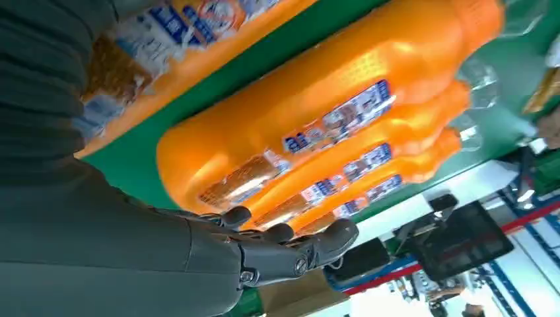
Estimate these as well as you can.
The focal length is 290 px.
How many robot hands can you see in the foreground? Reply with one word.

One

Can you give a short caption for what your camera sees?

Robot hand beside orange bottles on a green surface

Given the spot at (270, 107) and the spot at (365, 165), return the one closer to the camera.

the spot at (270, 107)

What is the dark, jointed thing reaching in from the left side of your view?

A robotic hand

